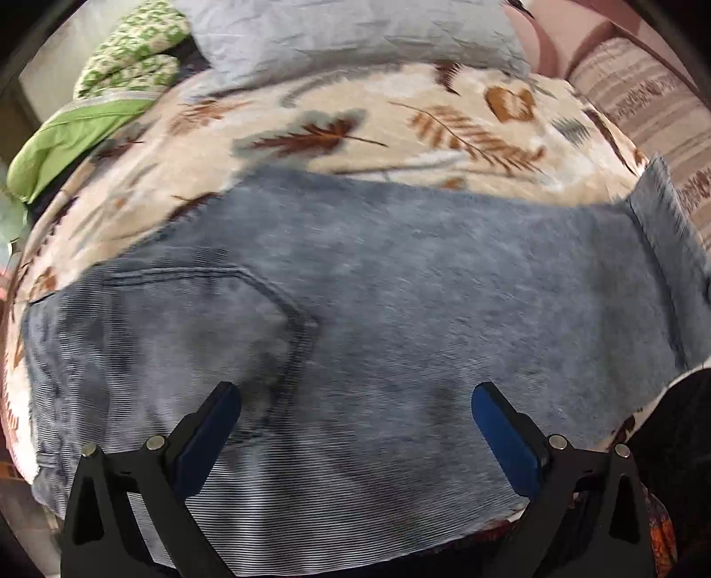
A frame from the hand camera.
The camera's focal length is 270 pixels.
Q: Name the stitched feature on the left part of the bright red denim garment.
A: A pocket, but the denim is grey.
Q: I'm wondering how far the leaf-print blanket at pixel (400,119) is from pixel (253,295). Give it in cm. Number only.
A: 24.8
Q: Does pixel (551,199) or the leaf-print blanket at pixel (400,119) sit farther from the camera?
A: leaf-print blanket at pixel (400,119)
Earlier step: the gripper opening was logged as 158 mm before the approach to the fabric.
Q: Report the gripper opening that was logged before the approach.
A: 158 mm
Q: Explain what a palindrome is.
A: A palindrome is a word or phrase that reads the same forwards and backwards.
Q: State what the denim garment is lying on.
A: The denim garment is lying on a cream blanket with a leaf print.
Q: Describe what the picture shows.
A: A two-fingered gripper with blue pads is held over a grey denim garment spread on a leaf-patterned blanket, with a grey pillow behind it.
